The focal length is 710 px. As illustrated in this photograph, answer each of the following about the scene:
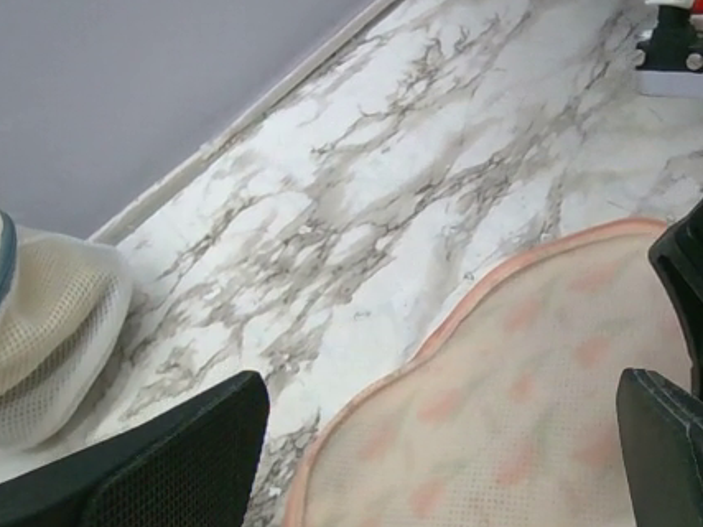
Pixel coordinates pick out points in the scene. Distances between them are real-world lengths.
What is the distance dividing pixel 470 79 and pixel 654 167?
0.185 m

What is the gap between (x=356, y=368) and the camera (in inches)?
18.74

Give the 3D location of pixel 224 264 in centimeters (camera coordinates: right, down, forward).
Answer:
(-9.7, 0.1, 58.9)

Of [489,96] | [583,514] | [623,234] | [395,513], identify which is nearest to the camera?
[583,514]

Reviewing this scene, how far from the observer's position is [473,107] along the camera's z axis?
56.3 centimetres

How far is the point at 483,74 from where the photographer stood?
1.899 feet

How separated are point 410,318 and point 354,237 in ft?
0.301

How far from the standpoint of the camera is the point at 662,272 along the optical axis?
20.4 cm

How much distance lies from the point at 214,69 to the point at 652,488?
61.8 cm

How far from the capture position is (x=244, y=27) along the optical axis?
66.4 cm

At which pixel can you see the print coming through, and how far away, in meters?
(479, 433), 0.409 meters

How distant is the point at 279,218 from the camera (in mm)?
591

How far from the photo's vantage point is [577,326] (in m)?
0.413

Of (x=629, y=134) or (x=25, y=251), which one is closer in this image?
(x=629, y=134)

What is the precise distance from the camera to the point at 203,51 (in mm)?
658

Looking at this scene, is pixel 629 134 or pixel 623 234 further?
pixel 629 134

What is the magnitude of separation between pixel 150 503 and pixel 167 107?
1.990ft

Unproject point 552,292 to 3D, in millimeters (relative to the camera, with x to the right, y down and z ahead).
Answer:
(128, 18, 439)
